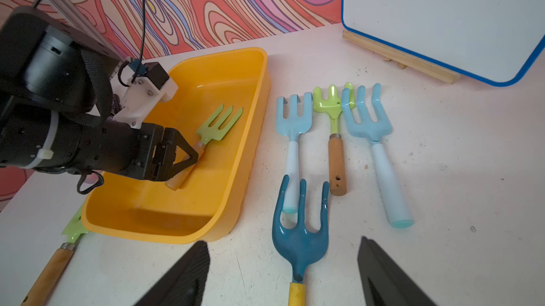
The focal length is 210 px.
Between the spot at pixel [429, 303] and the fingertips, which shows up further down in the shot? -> The spot at pixel [429, 303].
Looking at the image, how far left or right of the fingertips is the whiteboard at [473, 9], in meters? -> 0.223 meters right.
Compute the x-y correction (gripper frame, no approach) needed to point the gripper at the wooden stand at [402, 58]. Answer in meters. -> 0.193 meters right, 0.037 meters up.
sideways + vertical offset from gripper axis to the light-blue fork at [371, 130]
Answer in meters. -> 0.129 meters right, 0.052 meters down.
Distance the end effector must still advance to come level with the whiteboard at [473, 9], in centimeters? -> 22.7 centimeters.
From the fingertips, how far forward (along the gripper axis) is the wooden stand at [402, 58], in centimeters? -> 30.6 centimeters.
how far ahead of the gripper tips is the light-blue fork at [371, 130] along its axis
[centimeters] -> 22.7 centimeters.
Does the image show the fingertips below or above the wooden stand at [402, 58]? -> Below.
